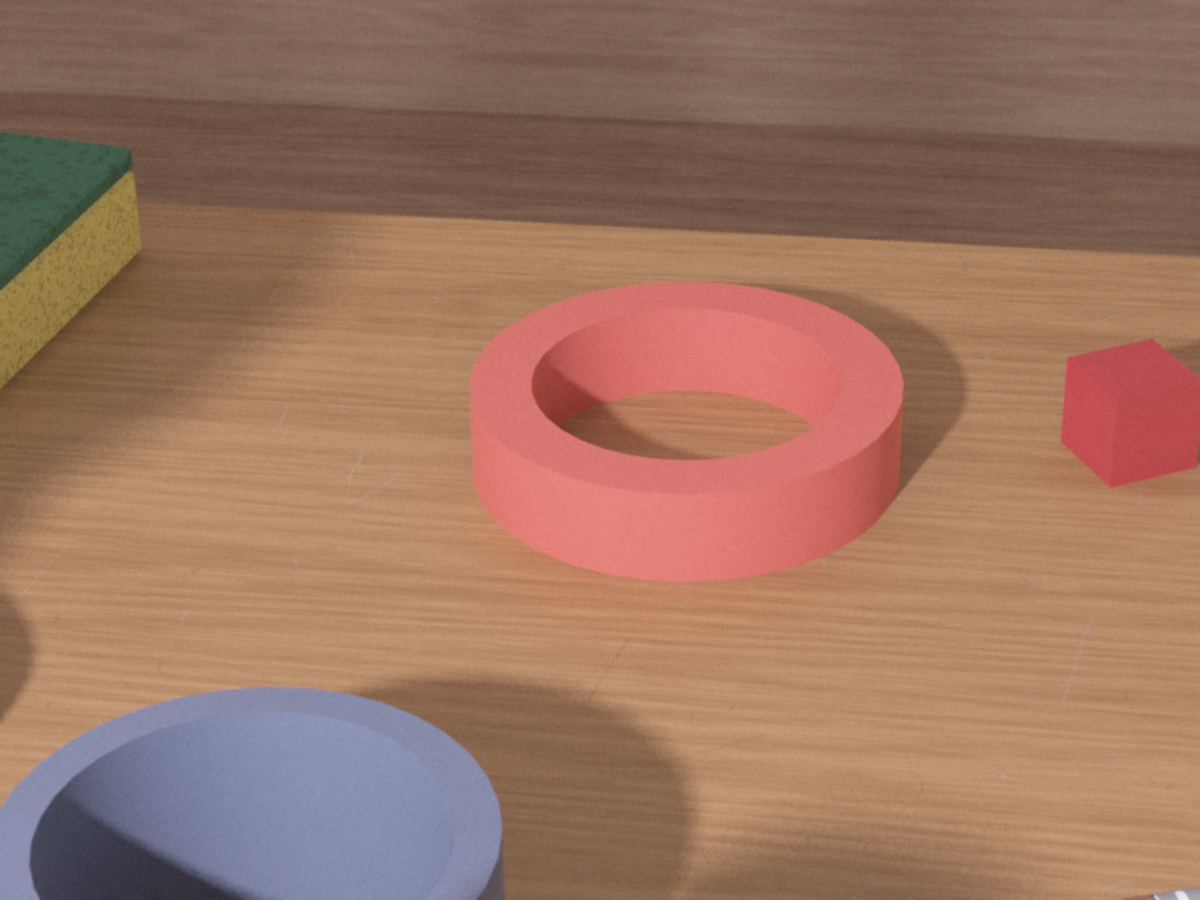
<question>Report the depth value at the block located at x=1131, y=412. Give it in inches.</question>
<answer>27.9 inches</answer>
<question>From the point at x=646, y=58, how far is the block located at x=1131, y=412? Give it in inches.</question>
<answer>96.1 inches</answer>
<question>What's the camera depth reading for the point at x=367, y=534? Give it in inches.</question>
<answer>27.7 inches</answer>
